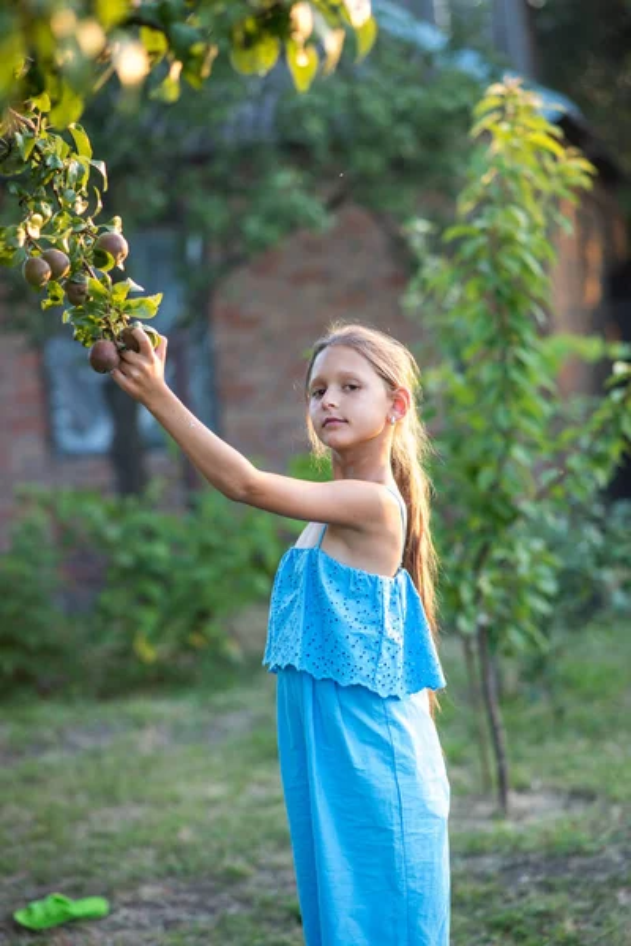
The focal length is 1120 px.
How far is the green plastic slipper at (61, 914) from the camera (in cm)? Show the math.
Opposite edges: (13, 919), (107, 900)
Physical size parallel to the image plane ≈ 28.9 cm
Size in pixels = √((107 − 13)² + (919 − 900)²) = 96 px
Depth = focal length × physical size / size in pixels = 1120 × 28.9 / 96 = 337.2 cm
